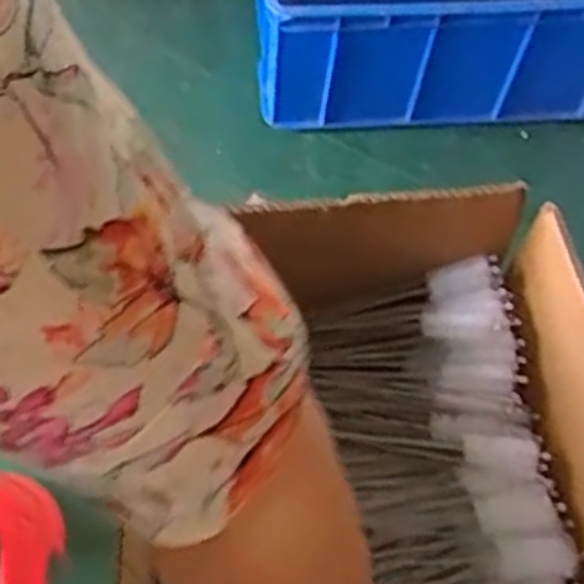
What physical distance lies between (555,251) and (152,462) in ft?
1.472

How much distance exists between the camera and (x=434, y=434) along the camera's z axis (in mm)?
708

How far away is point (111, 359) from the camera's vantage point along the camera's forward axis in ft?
0.729

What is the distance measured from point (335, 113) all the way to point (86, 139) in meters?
1.053

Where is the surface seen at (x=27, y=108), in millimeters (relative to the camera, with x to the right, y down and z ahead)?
(-56, -39, 177)

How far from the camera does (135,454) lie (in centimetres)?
24.4

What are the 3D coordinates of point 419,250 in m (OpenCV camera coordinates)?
(0.099, -0.035, 0.714)

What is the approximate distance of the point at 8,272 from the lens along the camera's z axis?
0.627 feet

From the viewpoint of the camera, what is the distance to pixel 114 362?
8.78 inches

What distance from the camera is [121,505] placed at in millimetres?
266

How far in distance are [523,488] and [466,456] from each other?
4.6cm

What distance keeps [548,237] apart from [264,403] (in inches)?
16.61

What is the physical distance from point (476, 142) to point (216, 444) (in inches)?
41.64

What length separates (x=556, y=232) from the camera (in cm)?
63.4

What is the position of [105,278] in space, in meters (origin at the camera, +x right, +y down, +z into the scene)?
(-0.045, -0.003, 0.208)

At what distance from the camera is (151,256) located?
222 mm

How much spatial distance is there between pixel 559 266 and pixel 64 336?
0.481 m

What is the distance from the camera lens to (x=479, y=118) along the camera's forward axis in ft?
4.064
